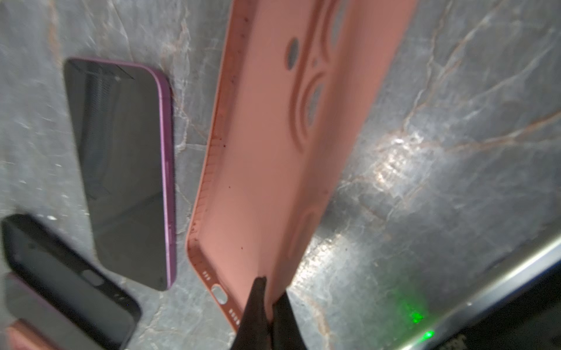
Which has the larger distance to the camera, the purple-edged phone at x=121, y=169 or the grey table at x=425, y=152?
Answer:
The purple-edged phone.
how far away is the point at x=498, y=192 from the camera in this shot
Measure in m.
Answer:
Roughly 0.089 m.
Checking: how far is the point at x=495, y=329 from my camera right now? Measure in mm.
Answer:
Roughly 93 mm.
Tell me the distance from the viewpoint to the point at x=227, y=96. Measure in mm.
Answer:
Roughly 100 mm.
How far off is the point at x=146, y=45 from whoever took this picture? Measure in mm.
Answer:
Roughly 111 mm.
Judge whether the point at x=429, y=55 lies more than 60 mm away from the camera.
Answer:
Yep.
